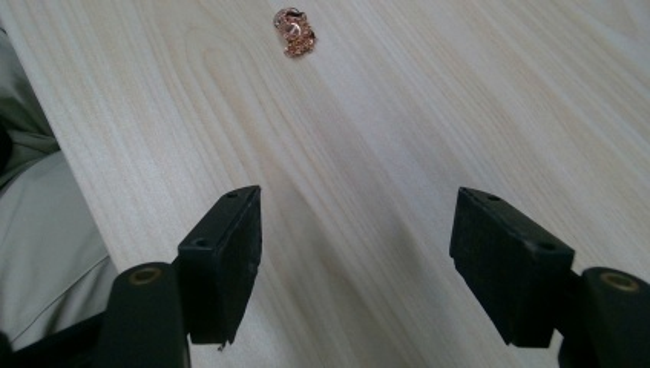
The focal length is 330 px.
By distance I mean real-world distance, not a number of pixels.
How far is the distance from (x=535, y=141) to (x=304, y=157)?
9.6cm

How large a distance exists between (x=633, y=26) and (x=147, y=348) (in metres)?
0.22

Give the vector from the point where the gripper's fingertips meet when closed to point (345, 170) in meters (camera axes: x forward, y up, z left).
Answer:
(0.021, 0.012, 0.000)

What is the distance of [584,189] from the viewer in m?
0.13

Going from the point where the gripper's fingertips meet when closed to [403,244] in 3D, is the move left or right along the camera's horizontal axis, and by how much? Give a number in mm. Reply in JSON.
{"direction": "right", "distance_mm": 22}

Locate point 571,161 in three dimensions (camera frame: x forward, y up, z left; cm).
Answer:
(13.5, 0.9, -10.1)

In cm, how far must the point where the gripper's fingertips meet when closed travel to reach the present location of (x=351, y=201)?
1.9

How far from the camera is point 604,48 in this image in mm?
147

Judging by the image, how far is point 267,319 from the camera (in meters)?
0.12

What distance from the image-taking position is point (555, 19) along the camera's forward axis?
0.493ft

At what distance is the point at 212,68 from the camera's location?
144 mm

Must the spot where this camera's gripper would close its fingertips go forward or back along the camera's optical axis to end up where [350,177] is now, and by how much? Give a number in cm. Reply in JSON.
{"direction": "forward", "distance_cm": 2.1}

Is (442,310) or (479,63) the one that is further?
(479,63)

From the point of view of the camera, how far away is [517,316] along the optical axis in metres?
0.07

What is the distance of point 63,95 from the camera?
14.0 cm

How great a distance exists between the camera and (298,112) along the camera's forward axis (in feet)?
0.46

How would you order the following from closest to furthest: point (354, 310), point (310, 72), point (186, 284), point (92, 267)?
point (186, 284) < point (354, 310) < point (310, 72) < point (92, 267)

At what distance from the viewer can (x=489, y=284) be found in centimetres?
7.9

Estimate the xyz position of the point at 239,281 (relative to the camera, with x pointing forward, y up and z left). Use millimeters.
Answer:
(77, -23, 20)

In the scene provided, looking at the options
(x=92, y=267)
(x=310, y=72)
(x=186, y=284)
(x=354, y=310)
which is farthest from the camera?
(x=92, y=267)

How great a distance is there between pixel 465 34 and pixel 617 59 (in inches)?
2.65

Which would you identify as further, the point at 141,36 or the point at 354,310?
the point at 141,36

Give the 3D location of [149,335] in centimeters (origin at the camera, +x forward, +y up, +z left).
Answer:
(5.0, -2.3, 2.7)

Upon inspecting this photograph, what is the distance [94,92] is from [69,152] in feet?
0.09

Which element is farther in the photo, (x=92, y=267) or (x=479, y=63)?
(x=92, y=267)

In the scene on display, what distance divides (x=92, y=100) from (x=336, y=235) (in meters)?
0.12
